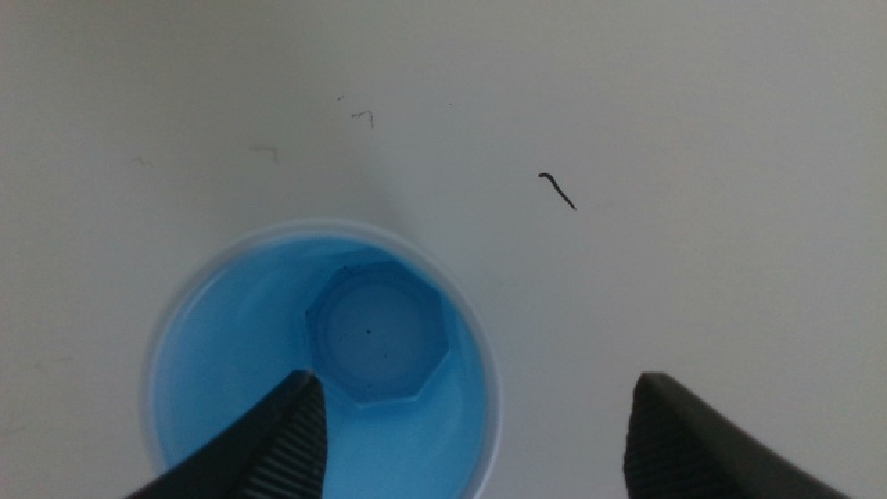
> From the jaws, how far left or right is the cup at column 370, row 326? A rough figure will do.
left: 3 centimetres
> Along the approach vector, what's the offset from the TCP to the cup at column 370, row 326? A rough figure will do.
~9 centimetres
